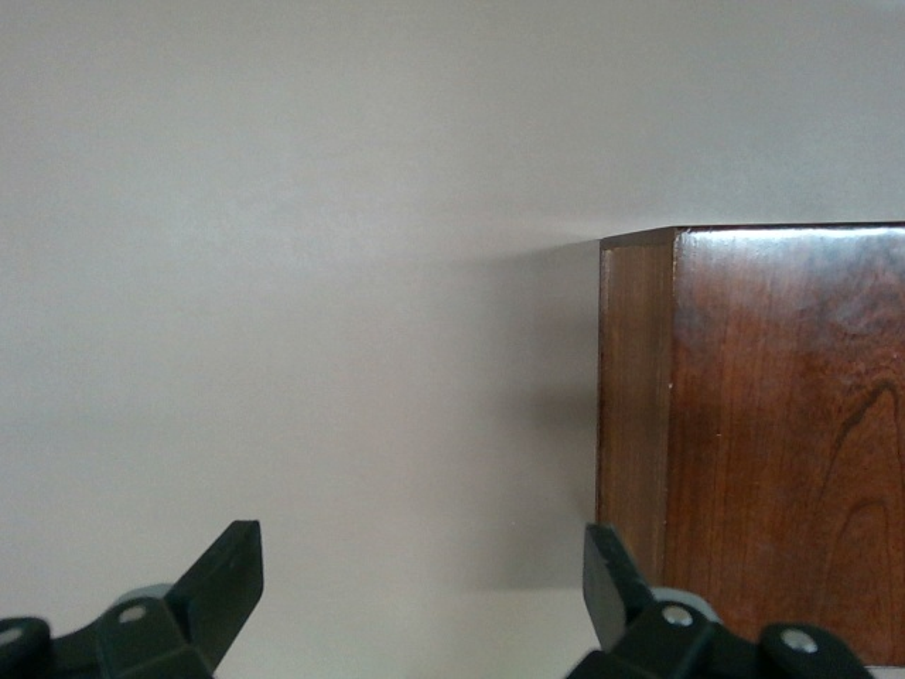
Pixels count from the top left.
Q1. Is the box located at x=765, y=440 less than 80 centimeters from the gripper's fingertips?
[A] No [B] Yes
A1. [B] Yes

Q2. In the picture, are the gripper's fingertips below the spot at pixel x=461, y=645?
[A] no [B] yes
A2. [A] no

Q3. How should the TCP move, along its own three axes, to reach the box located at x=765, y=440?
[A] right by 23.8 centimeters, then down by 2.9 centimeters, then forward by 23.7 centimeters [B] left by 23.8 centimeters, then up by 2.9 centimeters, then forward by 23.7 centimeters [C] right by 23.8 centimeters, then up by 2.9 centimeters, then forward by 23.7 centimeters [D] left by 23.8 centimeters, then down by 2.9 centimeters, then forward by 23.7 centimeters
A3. [A] right by 23.8 centimeters, then down by 2.9 centimeters, then forward by 23.7 centimeters

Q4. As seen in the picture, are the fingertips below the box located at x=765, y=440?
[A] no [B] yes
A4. [B] yes

